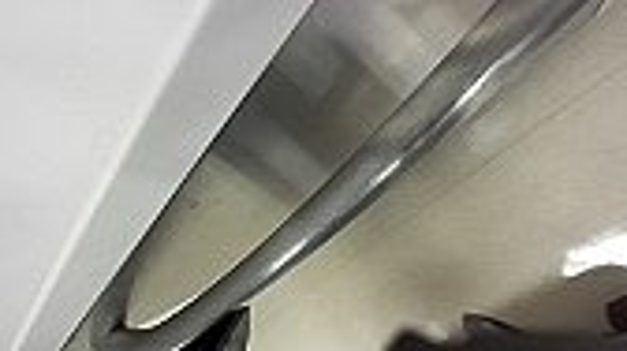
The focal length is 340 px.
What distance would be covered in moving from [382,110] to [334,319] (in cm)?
108.5

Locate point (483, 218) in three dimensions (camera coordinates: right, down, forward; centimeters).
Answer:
(42.7, 10.9, 84.6)

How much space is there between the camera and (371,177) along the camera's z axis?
4.91 inches

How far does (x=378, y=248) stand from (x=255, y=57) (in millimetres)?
958

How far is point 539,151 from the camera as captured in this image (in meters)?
0.77

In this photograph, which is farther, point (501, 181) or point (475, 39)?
point (501, 181)

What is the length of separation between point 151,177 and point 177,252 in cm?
7.3

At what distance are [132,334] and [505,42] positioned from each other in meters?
0.23

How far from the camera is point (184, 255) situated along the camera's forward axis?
19.1 cm

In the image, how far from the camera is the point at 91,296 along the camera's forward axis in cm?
17.6

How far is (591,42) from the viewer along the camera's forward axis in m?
0.70

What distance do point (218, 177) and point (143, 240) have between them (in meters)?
0.04

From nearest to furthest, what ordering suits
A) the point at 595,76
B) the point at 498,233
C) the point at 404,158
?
the point at 404,158, the point at 595,76, the point at 498,233

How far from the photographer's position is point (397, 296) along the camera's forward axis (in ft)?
3.24

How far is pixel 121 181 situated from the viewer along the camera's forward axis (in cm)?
11.8

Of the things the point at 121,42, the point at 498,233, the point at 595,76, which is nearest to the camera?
the point at 121,42

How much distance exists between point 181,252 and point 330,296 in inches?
39.69

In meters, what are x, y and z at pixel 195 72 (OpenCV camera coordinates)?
(-0.034, -0.030, 0.099)

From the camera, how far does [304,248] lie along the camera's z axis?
0.14 m

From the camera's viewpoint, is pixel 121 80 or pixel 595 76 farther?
pixel 595 76

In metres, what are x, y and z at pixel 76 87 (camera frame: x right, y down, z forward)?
(-0.081, -0.030, 0.115)

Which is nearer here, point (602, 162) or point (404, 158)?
point (404, 158)

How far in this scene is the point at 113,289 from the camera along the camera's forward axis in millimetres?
177
